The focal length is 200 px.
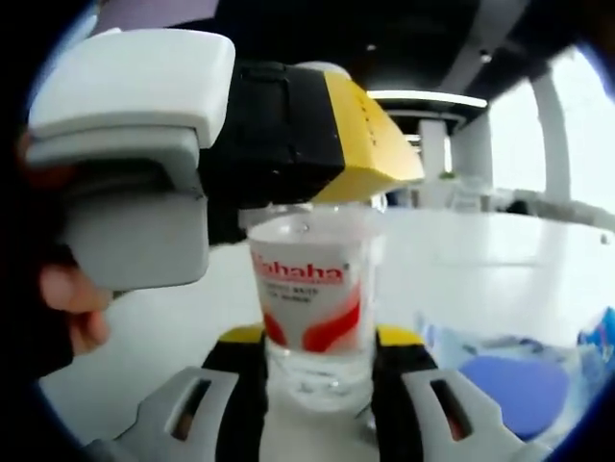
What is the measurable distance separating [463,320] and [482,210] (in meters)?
3.23

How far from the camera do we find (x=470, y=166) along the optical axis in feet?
12.08

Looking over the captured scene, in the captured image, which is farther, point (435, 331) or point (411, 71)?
point (411, 71)

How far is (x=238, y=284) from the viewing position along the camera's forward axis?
0.26 metres

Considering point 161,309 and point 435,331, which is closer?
point 435,331

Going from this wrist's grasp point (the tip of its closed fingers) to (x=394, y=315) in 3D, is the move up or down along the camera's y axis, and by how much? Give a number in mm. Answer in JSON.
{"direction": "down", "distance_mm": 24}

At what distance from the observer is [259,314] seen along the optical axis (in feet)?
0.65

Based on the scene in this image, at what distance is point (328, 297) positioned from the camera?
63 millimetres

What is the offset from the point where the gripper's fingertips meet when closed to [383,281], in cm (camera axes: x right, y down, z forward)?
(7.6, 0.5, 12.2)

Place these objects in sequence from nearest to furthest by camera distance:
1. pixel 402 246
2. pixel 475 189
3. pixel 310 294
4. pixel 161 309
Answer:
pixel 310 294
pixel 161 309
pixel 402 246
pixel 475 189

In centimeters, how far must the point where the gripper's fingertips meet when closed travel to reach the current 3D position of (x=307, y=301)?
7.4

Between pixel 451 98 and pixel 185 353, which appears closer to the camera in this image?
pixel 185 353

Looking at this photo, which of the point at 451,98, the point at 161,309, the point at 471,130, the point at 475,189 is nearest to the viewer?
the point at 161,309

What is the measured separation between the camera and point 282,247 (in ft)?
0.20

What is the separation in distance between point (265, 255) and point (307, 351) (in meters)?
0.04

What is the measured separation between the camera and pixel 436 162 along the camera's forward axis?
428.8 centimetres

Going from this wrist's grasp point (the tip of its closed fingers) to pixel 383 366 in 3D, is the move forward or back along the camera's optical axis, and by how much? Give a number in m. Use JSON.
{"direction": "back", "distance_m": 0.063}

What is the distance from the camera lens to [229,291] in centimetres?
24.4

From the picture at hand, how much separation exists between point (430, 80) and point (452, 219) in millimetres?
3867

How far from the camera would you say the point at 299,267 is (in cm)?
6.1

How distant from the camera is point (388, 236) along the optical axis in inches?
17.34

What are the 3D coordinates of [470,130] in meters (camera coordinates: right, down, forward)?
(3.762, -2.562, 3.424)

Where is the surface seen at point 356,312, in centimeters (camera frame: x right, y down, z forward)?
(1.4, 2.7, 6.7)

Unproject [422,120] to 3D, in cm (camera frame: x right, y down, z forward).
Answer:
(274.0, -296.1, 415.7)

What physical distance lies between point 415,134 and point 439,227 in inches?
218.11

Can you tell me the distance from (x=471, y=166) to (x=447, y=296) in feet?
17.13

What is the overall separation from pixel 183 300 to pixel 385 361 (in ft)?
0.82
